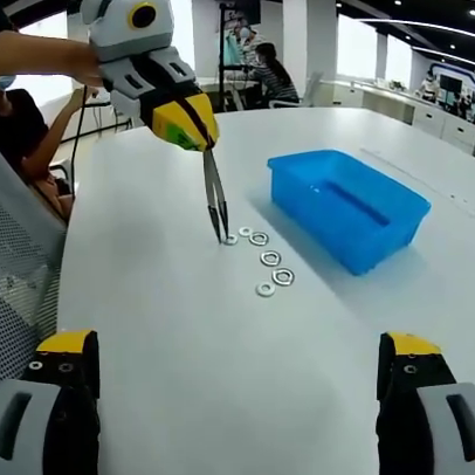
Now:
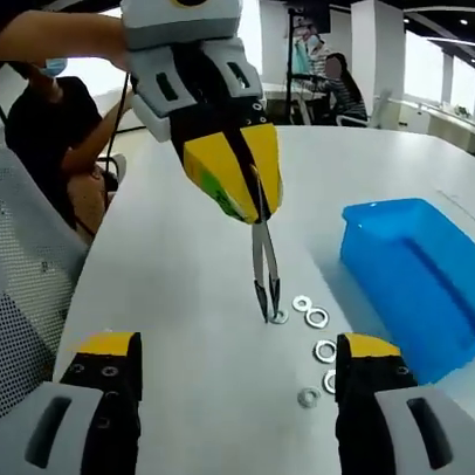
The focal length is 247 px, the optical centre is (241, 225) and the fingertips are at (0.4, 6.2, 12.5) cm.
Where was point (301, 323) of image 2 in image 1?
[247, 243]
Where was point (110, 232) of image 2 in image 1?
[80, 214]
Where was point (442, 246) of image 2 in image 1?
[358, 182]
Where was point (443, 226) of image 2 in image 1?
[356, 166]
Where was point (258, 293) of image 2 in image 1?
[212, 215]
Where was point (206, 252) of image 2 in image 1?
[163, 209]
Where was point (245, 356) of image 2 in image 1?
[207, 269]
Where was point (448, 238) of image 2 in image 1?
[362, 174]
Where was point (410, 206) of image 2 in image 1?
[326, 156]
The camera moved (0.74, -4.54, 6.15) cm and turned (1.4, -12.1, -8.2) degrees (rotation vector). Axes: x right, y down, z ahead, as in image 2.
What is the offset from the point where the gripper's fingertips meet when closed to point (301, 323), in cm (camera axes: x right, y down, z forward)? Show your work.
Match in image 1: (247, 243)
Lens distortion: too large to triangulate
Estimated depth ~ 17.2 cm
Right of the camera ~ 4.5 cm
Down from the camera ~ 7.4 cm
Offset = (right, down, depth) - fingertips = (4.5, 7.4, 17.2) - (0.4, 6.2, 12.5) = (4.1, 1.2, 4.7) cm
Is that point where the fingertips would close? no
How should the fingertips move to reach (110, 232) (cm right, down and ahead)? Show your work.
Match in image 1: (80, 214)
Lens distortion: too large to triangulate
Estimated depth ~ 27.3 cm
Right of the camera ~ -16.0 cm
Down from the camera ~ 0.9 cm
Offset = (right, down, depth) - fingertips = (-16.0, 0.9, 27.3) - (0.4, 6.2, 12.5) = (-16.4, -5.3, 14.8) cm
Is that point where the fingertips would close? no
